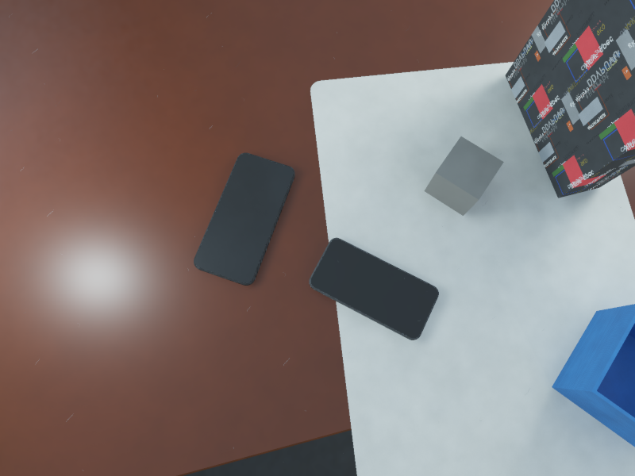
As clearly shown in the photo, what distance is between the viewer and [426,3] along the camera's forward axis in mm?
638

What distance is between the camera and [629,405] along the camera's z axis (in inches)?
19.23

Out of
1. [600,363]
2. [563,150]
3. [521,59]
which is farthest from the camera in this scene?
[521,59]

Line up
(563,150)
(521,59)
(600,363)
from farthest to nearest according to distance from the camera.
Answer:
(521,59)
(563,150)
(600,363)

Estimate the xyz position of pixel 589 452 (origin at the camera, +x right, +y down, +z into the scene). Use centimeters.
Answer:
(29.3, 23.1, 47.9)

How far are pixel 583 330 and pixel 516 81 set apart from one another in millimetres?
323

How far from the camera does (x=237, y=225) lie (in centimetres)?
54.0

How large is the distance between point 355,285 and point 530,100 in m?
0.325

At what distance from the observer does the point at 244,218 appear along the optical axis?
54.3 centimetres

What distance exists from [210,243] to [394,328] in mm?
238

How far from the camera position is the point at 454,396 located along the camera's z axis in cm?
49.5

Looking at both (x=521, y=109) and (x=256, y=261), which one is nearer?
(x=256, y=261)

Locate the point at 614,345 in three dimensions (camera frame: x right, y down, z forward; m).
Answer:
(0.294, 0.106, 0.440)

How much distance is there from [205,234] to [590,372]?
17.45 inches

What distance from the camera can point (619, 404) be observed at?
48.9cm

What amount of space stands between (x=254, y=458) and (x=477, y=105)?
112.3cm

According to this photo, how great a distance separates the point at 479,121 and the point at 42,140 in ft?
1.885

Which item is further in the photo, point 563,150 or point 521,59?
point 521,59

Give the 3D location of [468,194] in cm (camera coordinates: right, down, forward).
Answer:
(17.1, -4.9, 50.1)

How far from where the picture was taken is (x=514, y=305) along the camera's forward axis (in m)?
0.521

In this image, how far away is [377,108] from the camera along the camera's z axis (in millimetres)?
592

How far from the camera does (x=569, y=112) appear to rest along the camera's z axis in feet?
1.633
